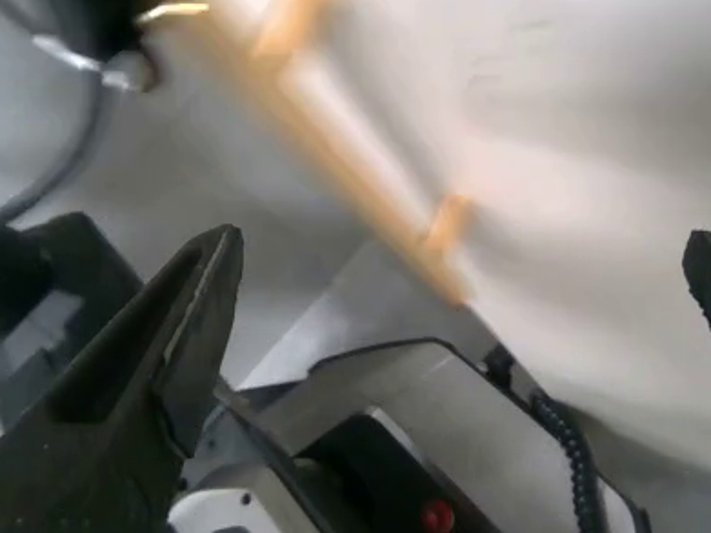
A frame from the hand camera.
which one is more distant the point at (48, 339) or the point at (253, 499)
Tell me briefly. The point at (48, 339), by depth.
the depth at the point at (175, 235)? Tell me briefly. 87.4 cm from the camera.
Need depth of the point at (293, 512) from the camera. Answer in a sentence. The point at (293, 512) sits about 37.8 cm away.
What is the direct line distance between the point at (253, 499) and the point at (353, 481)? Tell me briefly. Around 26.5 cm, point to point.
How far away does the point at (253, 333) sit from the point where this was shot? Answer in a sentence. The depth is 105.1 cm.
From where this photo was taken, how far away is the point at (271, 453)? Answer in a sentence. The depth is 40.4 cm.
What depth would a depth sensor at the camera report for the point at (353, 481)? Tell me briefly. Around 62.3 cm.
